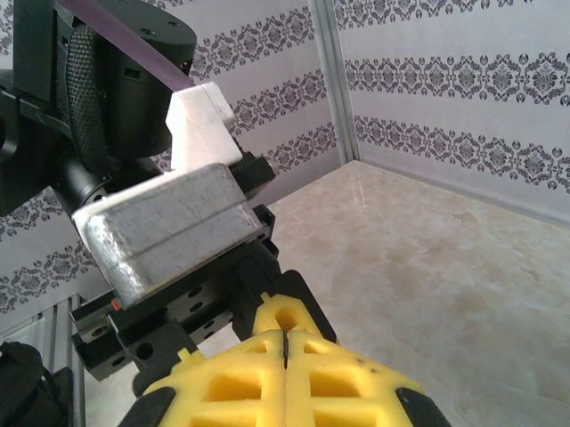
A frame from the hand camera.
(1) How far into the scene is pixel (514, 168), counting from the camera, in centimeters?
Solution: 58.3
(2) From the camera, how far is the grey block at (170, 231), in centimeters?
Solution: 9.4
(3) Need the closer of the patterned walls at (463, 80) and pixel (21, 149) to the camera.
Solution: pixel (21, 149)
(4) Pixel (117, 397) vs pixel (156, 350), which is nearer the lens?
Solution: pixel (156, 350)
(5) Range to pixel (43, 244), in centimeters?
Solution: 66.2
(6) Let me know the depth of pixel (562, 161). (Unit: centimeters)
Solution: 51.3
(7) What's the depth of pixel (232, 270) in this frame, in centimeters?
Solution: 15.2
